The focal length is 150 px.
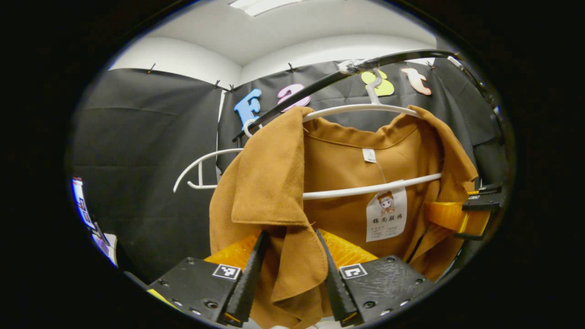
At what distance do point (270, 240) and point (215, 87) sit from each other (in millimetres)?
1253

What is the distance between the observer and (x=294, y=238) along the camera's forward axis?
8.9cm

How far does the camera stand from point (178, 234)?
21.36 inches

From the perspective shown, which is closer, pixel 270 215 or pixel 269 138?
pixel 270 215

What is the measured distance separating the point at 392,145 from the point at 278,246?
0.558ft

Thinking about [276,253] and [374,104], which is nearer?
[276,253]

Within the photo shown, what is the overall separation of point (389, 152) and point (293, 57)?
176.5cm

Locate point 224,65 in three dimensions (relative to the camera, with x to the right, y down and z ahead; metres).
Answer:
(-0.909, -1.557, 1.332)

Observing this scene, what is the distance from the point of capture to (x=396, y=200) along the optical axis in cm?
12.5

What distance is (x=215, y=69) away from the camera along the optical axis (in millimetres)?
1218

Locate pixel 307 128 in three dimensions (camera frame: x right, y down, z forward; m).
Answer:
(0.016, -0.045, 0.142)

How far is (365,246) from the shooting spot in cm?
13.1

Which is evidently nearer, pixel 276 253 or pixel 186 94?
pixel 276 253

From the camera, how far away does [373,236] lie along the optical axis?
0.428 feet

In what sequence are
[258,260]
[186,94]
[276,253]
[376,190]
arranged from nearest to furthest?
[258,260]
[276,253]
[376,190]
[186,94]

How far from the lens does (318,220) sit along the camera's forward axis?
142 millimetres

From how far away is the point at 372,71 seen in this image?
127mm

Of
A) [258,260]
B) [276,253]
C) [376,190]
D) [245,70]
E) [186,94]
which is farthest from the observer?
[245,70]

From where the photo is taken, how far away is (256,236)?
108 millimetres

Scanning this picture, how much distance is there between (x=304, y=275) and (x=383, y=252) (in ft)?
0.413

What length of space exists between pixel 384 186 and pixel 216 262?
158 millimetres

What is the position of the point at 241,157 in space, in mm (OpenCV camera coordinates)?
(-43, -9, 119)

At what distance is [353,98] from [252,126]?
603 mm
